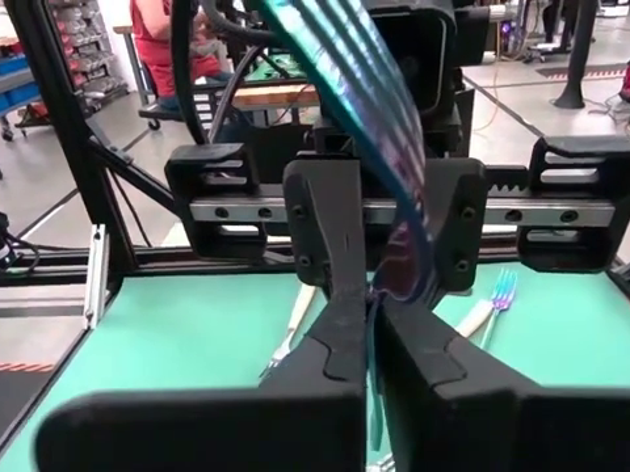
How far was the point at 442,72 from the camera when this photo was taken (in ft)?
0.549

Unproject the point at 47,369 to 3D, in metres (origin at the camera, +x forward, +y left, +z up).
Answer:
(0.590, 0.371, -0.185)

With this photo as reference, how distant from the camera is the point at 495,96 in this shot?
4.402m

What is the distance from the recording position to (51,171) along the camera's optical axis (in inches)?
130.68

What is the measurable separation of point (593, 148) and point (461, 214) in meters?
0.065

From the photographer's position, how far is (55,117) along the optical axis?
551mm

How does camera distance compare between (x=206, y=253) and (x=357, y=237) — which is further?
(x=206, y=253)

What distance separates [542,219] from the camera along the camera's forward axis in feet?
0.548

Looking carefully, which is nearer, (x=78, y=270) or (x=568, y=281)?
(x=568, y=281)

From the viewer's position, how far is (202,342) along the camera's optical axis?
54.9cm

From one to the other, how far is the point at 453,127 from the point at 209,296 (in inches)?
20.53

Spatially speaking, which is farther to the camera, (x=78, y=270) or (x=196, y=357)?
(x=78, y=270)

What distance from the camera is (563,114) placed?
3750mm

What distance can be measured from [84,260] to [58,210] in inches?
92.64

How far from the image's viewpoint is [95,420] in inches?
1.37

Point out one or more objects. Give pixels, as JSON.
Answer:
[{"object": "iridescent fork", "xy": [361, 118]}]

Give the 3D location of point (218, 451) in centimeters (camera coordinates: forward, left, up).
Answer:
(3.6, 0.8, -1.8)

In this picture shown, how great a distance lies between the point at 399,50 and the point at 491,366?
0.136 m
